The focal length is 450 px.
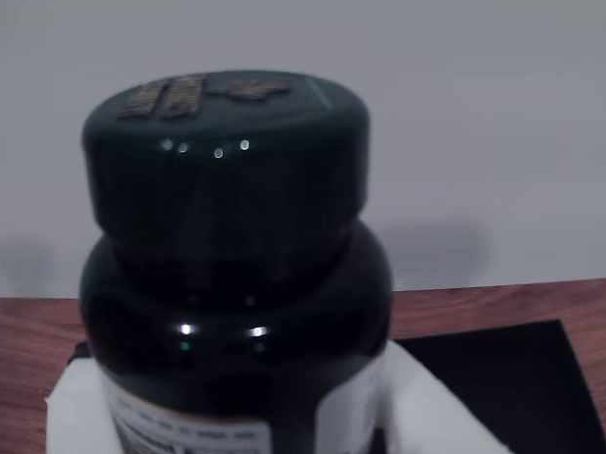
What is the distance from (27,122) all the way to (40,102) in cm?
2.4

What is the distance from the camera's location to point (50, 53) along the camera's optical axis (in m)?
0.285

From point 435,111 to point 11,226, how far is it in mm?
399

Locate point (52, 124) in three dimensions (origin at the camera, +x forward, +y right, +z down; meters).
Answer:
(0.320, -0.210, -0.085)

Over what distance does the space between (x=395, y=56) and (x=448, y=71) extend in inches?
1.66

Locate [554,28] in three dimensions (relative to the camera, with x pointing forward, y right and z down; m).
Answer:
(0.272, 0.196, -0.152)

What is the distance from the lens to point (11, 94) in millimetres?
301

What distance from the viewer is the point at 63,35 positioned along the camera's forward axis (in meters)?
0.277

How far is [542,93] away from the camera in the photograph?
30.3 centimetres

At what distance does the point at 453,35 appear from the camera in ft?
0.931

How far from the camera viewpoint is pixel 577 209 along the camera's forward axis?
36.3 cm

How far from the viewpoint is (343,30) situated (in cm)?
28.6

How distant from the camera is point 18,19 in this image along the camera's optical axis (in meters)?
0.263

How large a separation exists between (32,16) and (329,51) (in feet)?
0.778
